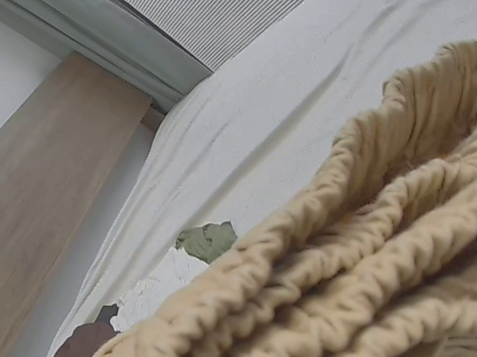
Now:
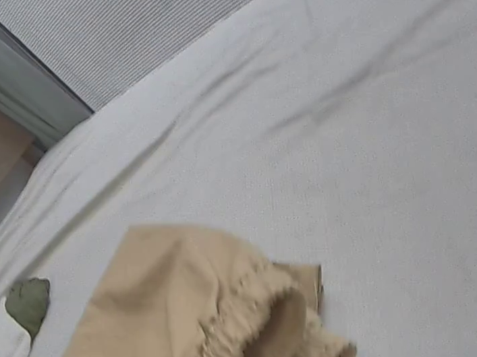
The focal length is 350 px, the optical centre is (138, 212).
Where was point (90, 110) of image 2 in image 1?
[208, 68]
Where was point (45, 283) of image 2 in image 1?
[228, 226]
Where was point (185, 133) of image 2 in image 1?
[363, 67]
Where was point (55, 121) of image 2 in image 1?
[175, 82]
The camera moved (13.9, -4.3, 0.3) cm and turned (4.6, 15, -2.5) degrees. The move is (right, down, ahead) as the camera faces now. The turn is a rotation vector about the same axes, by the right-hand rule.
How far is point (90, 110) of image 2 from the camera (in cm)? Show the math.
Same point in image 1: (208, 68)
Lens distortion: too large to triangulate
Estimated depth ≈ 133.4 cm
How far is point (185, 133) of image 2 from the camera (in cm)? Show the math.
Same point in image 1: (363, 67)
Lens distortion: too large to triangulate
Estimated depth ≈ 52.0 cm
